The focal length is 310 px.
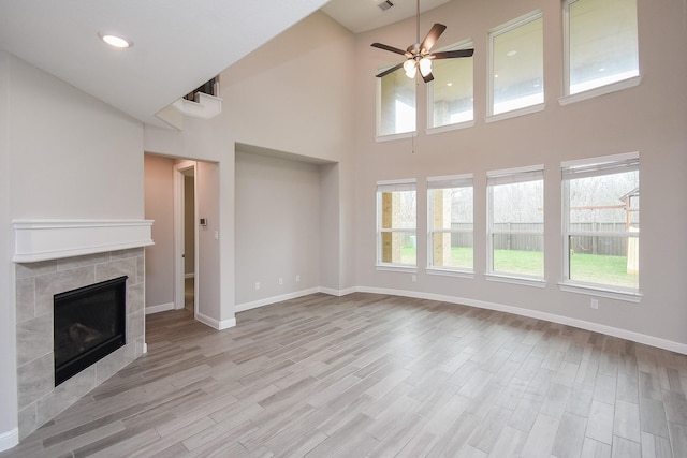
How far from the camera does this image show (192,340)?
12.6ft

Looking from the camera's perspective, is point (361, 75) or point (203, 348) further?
point (361, 75)

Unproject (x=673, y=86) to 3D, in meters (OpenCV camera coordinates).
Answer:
(3.67, -1.59, 3.45)

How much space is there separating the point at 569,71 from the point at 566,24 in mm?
667

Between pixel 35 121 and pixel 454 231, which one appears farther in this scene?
pixel 454 231

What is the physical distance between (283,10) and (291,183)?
14.4 feet

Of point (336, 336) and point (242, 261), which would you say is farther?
point (242, 261)

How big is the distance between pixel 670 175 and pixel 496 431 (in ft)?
11.6

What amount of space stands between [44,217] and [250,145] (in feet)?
8.79

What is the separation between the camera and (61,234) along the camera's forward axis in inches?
93.8

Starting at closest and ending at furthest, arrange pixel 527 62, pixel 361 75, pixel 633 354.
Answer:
pixel 633 354 → pixel 527 62 → pixel 361 75

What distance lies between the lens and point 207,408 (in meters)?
2.46

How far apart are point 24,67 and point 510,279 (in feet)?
19.1

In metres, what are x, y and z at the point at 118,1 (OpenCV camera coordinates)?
(-1.04, -1.05, 1.43)

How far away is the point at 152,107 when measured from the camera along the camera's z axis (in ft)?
9.43

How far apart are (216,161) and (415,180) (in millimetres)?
3441

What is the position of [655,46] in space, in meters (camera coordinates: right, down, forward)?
(3.58, -2.10, 3.57)

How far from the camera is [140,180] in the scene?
3.33 metres

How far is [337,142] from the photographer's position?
596cm

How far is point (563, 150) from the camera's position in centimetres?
427

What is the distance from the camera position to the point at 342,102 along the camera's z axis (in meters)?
6.09

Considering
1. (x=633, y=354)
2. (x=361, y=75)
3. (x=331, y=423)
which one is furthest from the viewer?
(x=361, y=75)

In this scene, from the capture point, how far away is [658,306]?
3576 mm
